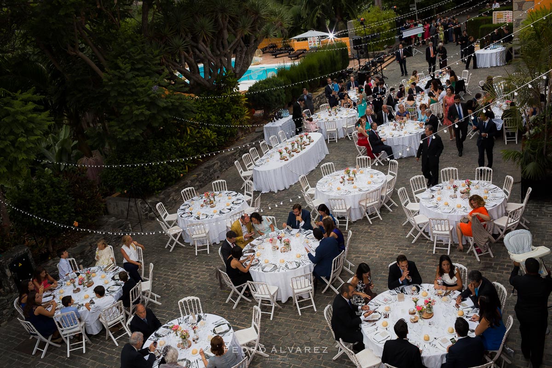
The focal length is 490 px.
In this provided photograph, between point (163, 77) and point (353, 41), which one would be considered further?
point (353, 41)

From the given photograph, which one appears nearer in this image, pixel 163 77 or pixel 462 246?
pixel 462 246

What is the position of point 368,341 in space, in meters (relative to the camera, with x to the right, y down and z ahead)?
(1.23, 2.11, 6.55)

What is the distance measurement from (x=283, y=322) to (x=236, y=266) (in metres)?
1.27

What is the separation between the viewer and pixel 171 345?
7066mm

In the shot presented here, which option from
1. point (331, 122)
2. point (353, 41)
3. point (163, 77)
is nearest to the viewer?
point (163, 77)

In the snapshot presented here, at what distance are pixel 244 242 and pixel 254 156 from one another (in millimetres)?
7266

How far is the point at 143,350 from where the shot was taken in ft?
22.9

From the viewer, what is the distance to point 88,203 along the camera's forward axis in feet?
43.3

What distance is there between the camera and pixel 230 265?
29.0 feet

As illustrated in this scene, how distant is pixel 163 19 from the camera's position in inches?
634

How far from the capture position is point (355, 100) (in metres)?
19.1

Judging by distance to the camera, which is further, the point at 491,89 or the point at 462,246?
the point at 491,89

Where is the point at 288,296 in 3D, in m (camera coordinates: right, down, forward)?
(0.23, 2.02, 8.75)

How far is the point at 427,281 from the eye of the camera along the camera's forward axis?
8.57 m

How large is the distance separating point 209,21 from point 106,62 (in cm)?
432

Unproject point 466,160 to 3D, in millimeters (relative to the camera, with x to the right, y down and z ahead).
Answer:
(5154, -642, 13266)

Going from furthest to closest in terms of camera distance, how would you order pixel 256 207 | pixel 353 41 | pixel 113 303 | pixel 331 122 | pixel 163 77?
1. pixel 353 41
2. pixel 331 122
3. pixel 163 77
4. pixel 256 207
5. pixel 113 303

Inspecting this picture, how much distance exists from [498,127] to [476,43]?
9537 millimetres

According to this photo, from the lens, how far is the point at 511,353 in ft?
21.5

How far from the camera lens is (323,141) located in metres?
15.6

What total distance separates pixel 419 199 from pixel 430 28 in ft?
66.3

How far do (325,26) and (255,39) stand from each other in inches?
753
